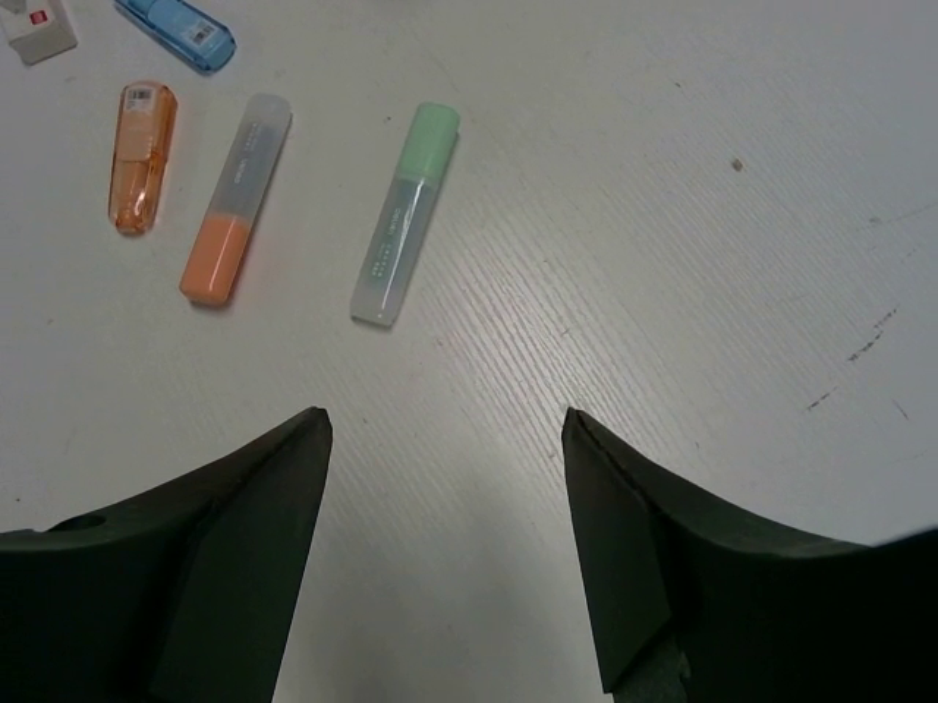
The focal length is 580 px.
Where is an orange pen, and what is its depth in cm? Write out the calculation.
Pixel: (210, 274)
Endpoints: (215, 192), (259, 208)
Apparent size = √((259 - 215)² + (208 - 192)²) = 47 px
Physical size ≈ 2.3 cm
Depth = focal length · physical size / apparent size = 580 · 2.3 / 47 = 28.4 cm
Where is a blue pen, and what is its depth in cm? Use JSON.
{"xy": [200, 40], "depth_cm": 31.3}
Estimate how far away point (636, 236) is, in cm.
29.4
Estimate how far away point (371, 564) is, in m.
0.265
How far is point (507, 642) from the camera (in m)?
0.256
